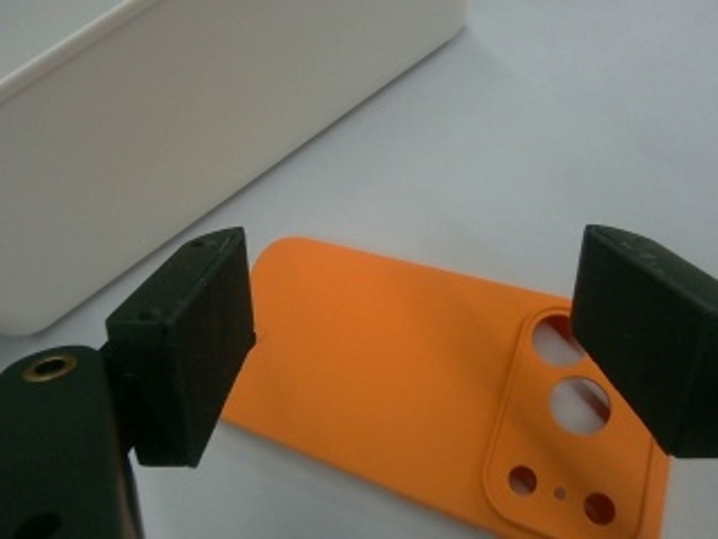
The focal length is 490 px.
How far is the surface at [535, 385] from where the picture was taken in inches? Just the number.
5.8

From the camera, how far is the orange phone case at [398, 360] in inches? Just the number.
6.4

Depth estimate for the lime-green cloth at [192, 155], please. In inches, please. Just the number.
No lime-green cloth in this image

